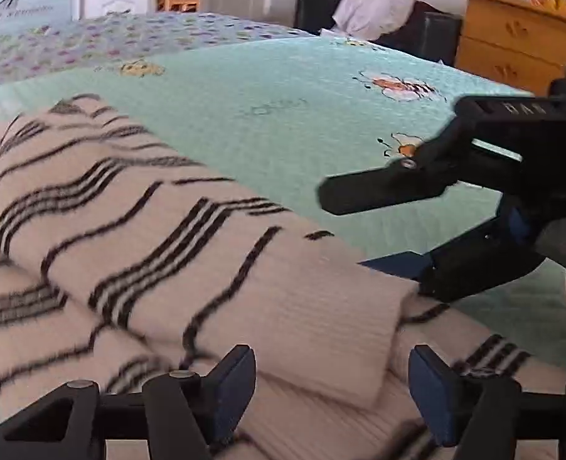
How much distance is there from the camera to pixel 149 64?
75.3 cm

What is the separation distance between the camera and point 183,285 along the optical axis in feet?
0.685

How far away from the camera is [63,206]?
25.5cm

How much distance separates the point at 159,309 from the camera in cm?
19.4

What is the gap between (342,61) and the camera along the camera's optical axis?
863mm

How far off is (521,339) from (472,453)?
197 mm

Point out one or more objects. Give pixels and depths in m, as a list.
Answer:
- mint green bedspread (277, 110): 0.557 m
- wooden desk (522, 41): 1.300 m

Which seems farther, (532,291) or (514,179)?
(532,291)

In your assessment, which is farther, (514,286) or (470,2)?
(470,2)

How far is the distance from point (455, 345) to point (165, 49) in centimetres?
88.8

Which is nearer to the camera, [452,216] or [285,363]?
[285,363]

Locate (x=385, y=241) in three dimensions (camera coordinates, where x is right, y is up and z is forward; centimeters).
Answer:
(6.9, -0.8, 31.2)

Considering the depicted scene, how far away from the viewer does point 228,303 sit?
0.662 feet

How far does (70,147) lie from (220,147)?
163mm

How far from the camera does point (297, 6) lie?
1.825m

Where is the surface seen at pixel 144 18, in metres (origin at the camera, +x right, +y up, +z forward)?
(-0.444, 0.656, 1.314)

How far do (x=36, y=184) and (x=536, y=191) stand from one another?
28.5 centimetres

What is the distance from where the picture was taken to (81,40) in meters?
1.012
